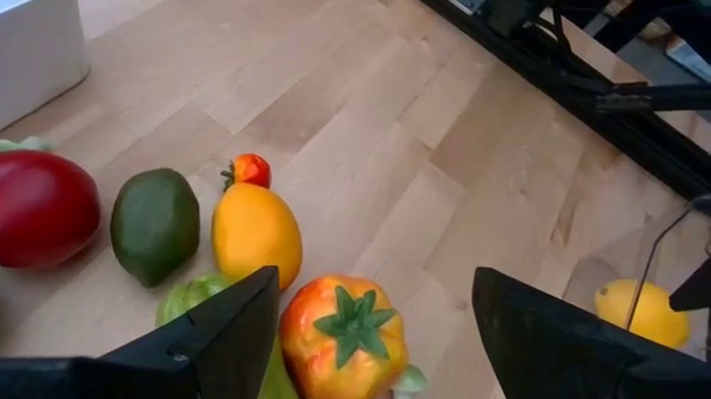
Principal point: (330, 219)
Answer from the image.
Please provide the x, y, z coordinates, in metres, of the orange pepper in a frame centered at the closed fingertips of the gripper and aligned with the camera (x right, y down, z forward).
(-0.003, 0.049, 0.106)
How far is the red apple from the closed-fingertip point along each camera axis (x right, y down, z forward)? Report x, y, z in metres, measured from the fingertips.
(-0.172, -0.026, 0.092)
